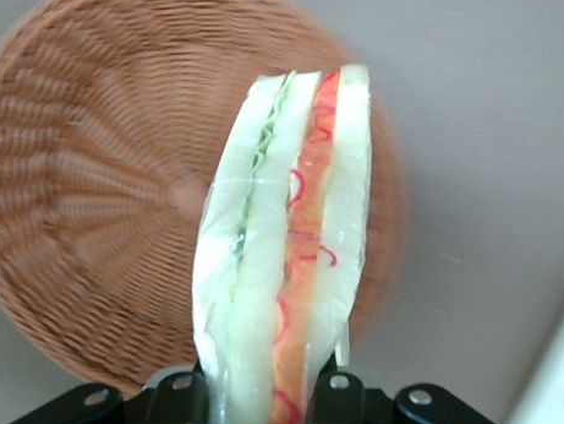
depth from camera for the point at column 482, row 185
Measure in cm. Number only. 32.4
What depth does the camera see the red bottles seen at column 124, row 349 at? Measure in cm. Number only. Not found
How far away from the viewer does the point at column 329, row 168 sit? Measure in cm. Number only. 14.6
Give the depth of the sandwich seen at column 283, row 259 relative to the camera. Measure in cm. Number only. 13.2
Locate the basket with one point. column 87, row 199
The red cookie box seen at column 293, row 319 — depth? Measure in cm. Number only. Not in view
